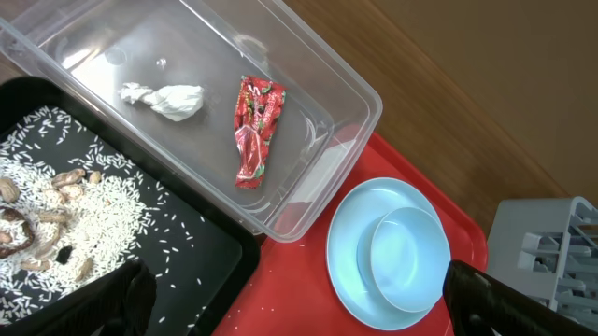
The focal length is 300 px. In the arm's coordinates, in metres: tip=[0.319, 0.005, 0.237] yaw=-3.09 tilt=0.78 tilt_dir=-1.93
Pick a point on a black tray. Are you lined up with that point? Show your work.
Black tray: pixel (220, 247)
Where the gripper would land, going straight down: (210, 252)
Offset right in the image ≈ 0.009 m
Offset up in the image ≈ 0.006 m
Image right, in the arm's axes = (cos(yaw), sin(yaw)) = (cos(-3.09), sin(-3.09)) = (-0.999, -0.052)
Image up, in the arm's axes = (-sin(yaw), cos(yaw)) = (0.052, -0.999)
Move = offset right × image right + offset up × image up = 0.009 × (-0.999, -0.052) + 0.006 × (0.052, -0.999) = (-0.009, -0.006) m
Target = tip + move = (0.319, 0.005) + (-0.009, -0.006) = (0.310, -0.001) m
Distance to move = √((-0.009)² + (-0.006)²) = 0.011 m
Lined up (within 0.02 m)? 0.011 < 0.02, so yes
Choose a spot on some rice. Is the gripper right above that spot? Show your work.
Rice: pixel (94, 209)
Where the gripper would land, going straight down: (210, 252)
Offset right in the image ≈ -0.110 m
Offset up in the image ≈ 0.039 m
Image right, in the arm's axes = (cos(yaw), sin(yaw)) = (cos(-3.09), sin(-3.09)) = (-0.999, -0.052)
Image up, in the arm's axes = (-sin(yaw), cos(yaw)) = (0.052, -0.999)
Move = offset right × image right + offset up × image up = -0.110 × (-0.999, -0.052) + 0.039 × (0.052, -0.999) = (0.112, -0.033) m
Target = tip + move = (0.319, 0.005) + (0.112, -0.033) = (0.431, -0.028) m
Distance to move = √(0.112² + (-0.033)²) = 0.117 m
Lined up (within 0.02 m)? 0.117 ≥ 0.02, so no
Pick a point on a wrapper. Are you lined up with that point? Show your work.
Wrapper: pixel (254, 130)
Where the gripper would land, going straight down: (210, 252)
Offset right in the image ≈ 0.036 m
Offset up in the image ≈ 0.136 m
Image right, in the arm's axes = (cos(yaw), sin(yaw)) = (cos(-3.09), sin(-3.09)) = (-0.999, -0.052)
Image up, in the arm's axes = (-sin(yaw), cos(yaw)) = (0.052, -0.999)
Move = offset right × image right + offset up × image up = 0.036 × (-0.999, -0.052) + 0.136 × (0.052, -0.999) = (-0.029, -0.138) m
Target = tip + move = (0.319, 0.005) + (-0.029, -0.138) = (0.290, -0.133) m
Distance to move = √((-0.029)² + (-0.138)²) = 0.141 m
Lined up (within 0.02 m)? 0.141 ≥ 0.02, so no
